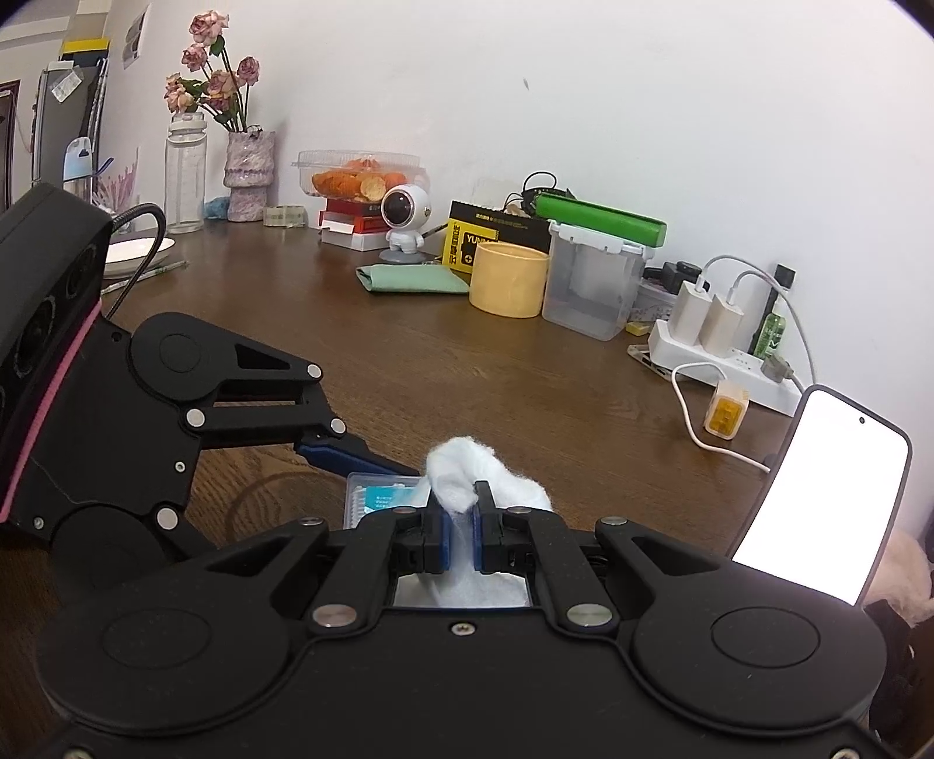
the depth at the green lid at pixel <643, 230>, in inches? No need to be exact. 18 in, roughly.
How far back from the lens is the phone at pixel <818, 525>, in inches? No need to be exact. 5 in.
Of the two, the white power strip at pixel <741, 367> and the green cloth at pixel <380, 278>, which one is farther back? The green cloth, I'd say.
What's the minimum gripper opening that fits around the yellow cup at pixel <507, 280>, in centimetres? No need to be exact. About 10 cm, judging by the image.
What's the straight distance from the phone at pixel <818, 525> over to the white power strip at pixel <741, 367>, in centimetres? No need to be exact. Around 33 cm, point to point.
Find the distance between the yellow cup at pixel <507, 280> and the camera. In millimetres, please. I'd say 525 mm.
